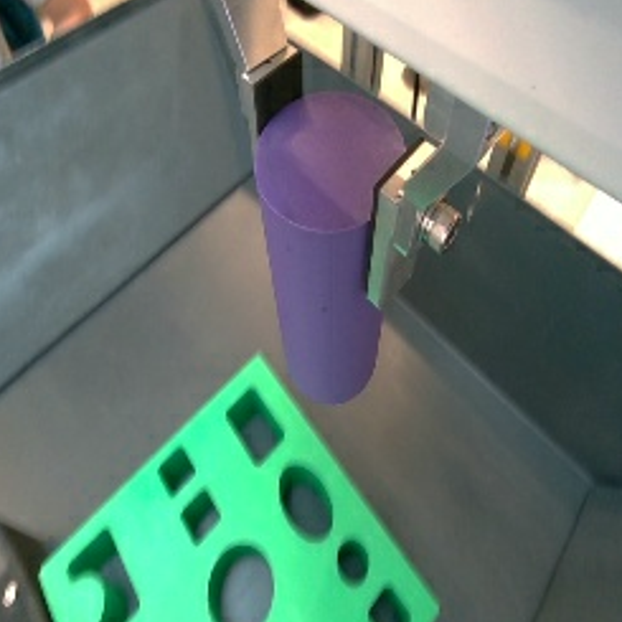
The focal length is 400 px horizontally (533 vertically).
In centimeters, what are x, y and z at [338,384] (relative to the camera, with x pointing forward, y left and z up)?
(19.0, -1.3, -2.6)

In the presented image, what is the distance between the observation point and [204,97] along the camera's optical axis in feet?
1.708

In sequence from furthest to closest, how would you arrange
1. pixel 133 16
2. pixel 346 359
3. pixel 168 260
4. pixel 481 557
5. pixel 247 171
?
pixel 247 171 → pixel 168 260 → pixel 133 16 → pixel 481 557 → pixel 346 359

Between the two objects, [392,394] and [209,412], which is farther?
[392,394]

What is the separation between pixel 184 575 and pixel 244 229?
1.090ft

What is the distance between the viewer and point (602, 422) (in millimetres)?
356

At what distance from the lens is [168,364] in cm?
44.9

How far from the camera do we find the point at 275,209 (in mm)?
127

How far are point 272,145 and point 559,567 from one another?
392 mm

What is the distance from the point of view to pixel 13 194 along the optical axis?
40.5 centimetres

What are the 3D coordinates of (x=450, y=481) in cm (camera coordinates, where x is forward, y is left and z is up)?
(39.7, -14.0, -12.8)

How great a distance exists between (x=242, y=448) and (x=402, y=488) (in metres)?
0.162

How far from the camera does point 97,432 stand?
412 mm

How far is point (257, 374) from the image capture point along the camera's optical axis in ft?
1.268

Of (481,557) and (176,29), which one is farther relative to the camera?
(176,29)

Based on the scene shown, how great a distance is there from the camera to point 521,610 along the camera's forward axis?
1.146 feet

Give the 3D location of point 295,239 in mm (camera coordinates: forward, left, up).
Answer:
(130, 5, 17)

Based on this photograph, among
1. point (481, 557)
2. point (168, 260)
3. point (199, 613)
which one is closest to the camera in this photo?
point (199, 613)

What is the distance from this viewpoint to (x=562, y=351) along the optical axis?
1.168 ft

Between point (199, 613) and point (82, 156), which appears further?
point (82, 156)

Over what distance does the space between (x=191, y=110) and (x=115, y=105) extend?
0.096 m

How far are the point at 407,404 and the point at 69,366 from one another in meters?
0.382

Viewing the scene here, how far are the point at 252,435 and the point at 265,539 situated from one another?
3.69 inches
